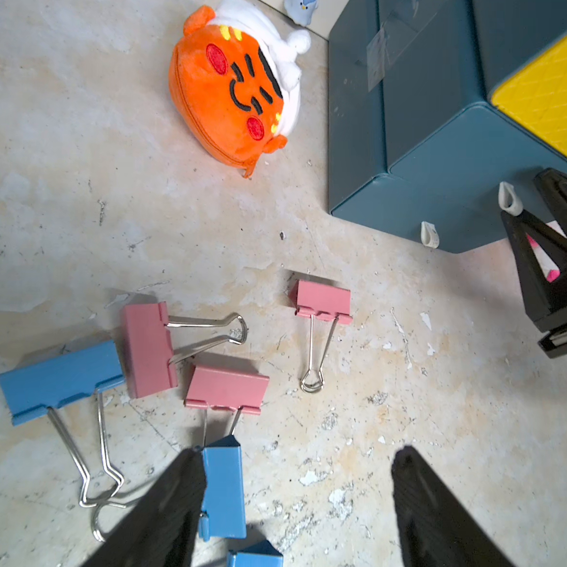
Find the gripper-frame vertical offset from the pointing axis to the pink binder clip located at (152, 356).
Down by 1.5 in.
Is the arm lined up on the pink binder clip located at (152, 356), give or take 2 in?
No.
